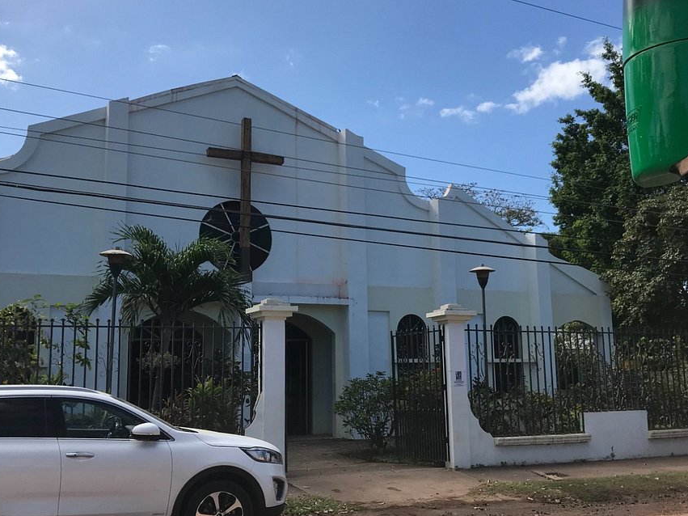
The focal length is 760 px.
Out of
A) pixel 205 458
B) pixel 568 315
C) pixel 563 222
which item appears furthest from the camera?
pixel 563 222

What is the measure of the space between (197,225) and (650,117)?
15.9 m

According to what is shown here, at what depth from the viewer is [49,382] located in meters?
10.5

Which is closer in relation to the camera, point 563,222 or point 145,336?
point 145,336

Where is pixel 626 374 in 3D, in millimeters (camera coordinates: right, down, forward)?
(5203, 2149, 13752)

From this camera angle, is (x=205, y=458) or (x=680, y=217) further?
(x=680, y=217)

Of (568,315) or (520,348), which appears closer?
(520,348)

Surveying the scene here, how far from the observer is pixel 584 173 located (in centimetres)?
2578

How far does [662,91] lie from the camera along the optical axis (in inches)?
80.0

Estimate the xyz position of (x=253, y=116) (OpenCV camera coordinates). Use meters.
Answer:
(-2.20, -3.46, 18.56)

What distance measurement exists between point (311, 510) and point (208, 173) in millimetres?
10383

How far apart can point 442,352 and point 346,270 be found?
255 inches

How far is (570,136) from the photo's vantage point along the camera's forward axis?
26.9 m

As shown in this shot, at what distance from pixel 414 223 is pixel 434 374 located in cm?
745

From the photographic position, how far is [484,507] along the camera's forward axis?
9.34 metres

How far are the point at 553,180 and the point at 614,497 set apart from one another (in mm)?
19927

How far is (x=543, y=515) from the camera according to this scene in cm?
879

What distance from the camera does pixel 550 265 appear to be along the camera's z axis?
20426 mm

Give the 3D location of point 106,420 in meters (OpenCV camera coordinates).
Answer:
(-2.23, 1.53, 7.18)

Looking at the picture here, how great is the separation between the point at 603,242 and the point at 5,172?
18.1 meters

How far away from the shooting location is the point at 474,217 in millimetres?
20034

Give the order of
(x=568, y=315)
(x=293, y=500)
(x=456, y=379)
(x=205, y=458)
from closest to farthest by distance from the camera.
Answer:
(x=205, y=458), (x=293, y=500), (x=456, y=379), (x=568, y=315)

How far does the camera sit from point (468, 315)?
12.2m
